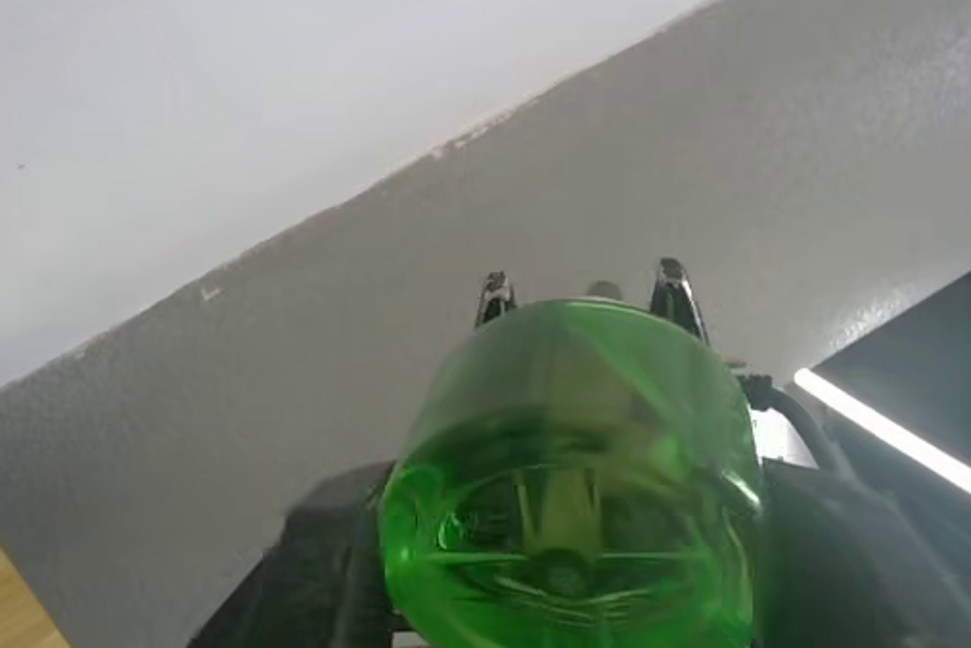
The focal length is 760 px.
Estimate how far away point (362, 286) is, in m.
0.686
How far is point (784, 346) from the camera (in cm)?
77.3
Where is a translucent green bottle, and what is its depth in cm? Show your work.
Location: (569, 509)
Opposite edges: (382, 502), (759, 502)
Span in the image = 759 − 382 = 377 px
Actual span ≈ 3.9 cm
Depth = focal length × actual span / span in the image = 760 × 3.9 / 377 = 7.9 cm
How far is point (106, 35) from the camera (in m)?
0.266
